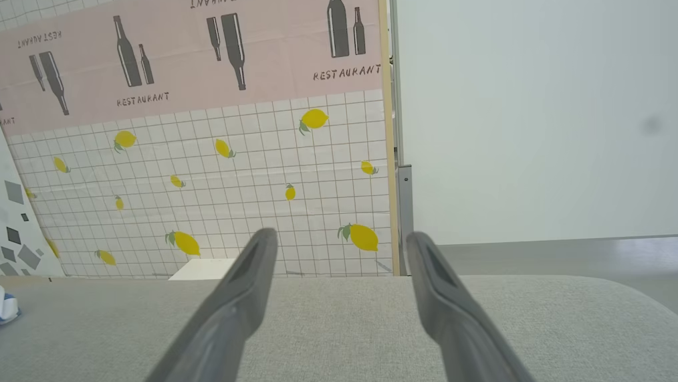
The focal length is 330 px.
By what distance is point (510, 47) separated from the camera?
3.093 ft

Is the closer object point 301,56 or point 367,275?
point 301,56

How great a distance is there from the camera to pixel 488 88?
97.9 cm

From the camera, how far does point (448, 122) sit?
102.0 cm

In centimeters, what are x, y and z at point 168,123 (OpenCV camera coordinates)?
(-50.2, -19.9, 96.9)

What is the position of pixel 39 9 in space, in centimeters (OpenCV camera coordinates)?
(-85.8, -52.2, 91.2)

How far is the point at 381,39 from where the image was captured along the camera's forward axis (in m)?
0.830

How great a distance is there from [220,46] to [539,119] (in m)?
0.918

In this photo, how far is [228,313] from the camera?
0.077 meters

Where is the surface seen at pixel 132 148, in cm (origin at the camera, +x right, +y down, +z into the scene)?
(-64.3, -13.1, 101.0)

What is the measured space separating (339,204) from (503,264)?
2.051 feet

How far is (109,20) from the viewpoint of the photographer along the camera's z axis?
89.8cm

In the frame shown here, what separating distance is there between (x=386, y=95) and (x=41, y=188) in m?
1.212

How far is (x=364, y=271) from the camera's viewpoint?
1014mm

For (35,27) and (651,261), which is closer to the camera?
(35,27)

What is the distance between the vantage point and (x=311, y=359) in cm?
32.8

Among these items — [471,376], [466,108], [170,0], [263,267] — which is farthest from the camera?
[466,108]

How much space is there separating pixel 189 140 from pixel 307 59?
42.5 cm

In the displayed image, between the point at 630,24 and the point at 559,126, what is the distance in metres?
0.303

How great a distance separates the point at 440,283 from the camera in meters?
0.087

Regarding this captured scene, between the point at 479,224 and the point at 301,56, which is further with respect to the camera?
the point at 479,224

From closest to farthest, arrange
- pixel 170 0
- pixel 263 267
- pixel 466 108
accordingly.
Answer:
1. pixel 263 267
2. pixel 170 0
3. pixel 466 108

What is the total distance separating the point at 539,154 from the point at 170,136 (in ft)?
3.642
